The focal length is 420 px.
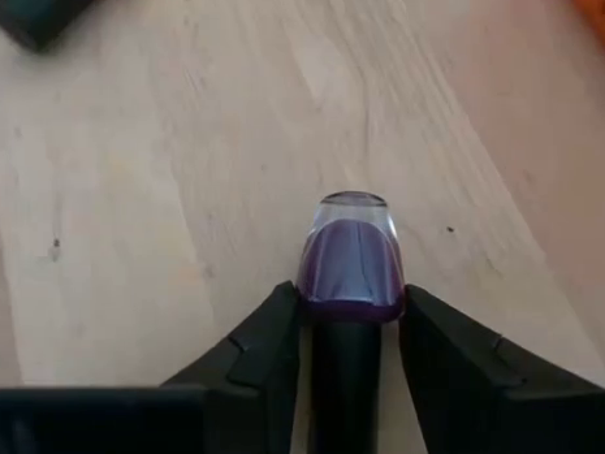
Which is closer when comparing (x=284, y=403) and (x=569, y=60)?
(x=284, y=403)

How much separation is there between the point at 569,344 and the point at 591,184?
0.134 feet

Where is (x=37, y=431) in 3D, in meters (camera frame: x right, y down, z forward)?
(-0.023, 0.018, 0.037)

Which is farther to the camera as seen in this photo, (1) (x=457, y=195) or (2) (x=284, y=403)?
(1) (x=457, y=195)

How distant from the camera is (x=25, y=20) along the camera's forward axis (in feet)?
0.310

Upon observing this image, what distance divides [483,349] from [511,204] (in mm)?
45

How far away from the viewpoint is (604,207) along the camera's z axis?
10.5 centimetres

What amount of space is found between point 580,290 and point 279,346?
73 millimetres

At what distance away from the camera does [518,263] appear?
97 mm

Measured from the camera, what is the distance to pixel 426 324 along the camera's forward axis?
84mm

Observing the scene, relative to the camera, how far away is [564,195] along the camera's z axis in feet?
0.341

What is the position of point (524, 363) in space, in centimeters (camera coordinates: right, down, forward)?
(3.5, 2.1, 6.6)

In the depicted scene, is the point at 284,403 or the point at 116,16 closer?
the point at 284,403

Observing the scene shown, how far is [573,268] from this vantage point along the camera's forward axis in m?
0.099

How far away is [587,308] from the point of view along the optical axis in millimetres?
97

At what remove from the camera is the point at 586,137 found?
0.110m

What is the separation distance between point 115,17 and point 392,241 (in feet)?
0.282

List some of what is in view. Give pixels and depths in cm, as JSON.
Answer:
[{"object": "bottle", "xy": [350, 264], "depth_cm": 8.5}]
